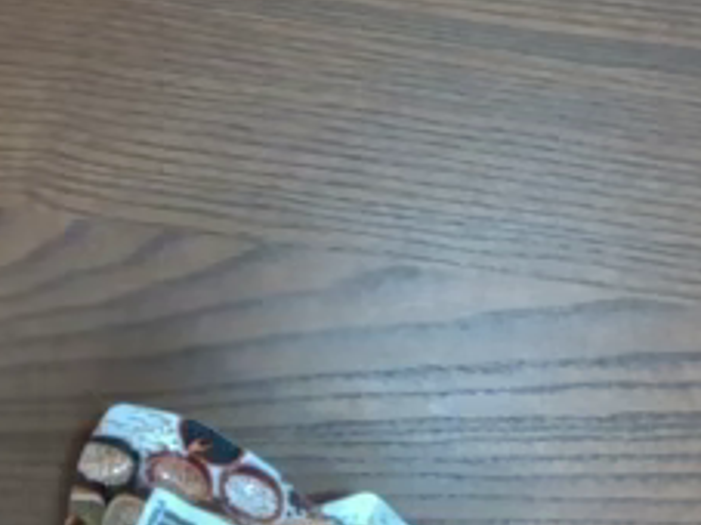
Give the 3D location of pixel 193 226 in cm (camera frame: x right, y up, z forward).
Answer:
(-5.6, 1.2, 35.1)

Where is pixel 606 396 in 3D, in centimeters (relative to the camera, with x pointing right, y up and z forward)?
(8.8, -4.7, 35.5)

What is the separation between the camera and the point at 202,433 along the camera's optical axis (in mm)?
309

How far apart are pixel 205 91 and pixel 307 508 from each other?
0.151m

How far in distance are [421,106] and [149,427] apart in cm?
15.0

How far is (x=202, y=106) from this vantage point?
1.174 ft

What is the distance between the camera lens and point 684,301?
0.363 meters

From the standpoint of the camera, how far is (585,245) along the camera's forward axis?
0.363 meters

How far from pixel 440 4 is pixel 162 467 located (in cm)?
19.2

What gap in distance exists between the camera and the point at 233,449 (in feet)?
1.016

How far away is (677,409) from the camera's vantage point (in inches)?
14.06

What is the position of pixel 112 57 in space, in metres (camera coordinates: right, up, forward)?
(-0.085, 0.073, 0.357)

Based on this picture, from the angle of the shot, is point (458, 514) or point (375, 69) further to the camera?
point (375, 69)

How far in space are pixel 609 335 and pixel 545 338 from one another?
2.3 cm

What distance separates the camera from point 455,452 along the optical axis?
0.347 metres

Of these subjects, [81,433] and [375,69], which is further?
[375,69]

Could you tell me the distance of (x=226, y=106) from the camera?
0.359 metres

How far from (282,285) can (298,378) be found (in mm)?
33

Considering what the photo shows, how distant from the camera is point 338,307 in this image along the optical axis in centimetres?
35.1

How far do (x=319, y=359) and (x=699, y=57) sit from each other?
176 millimetres
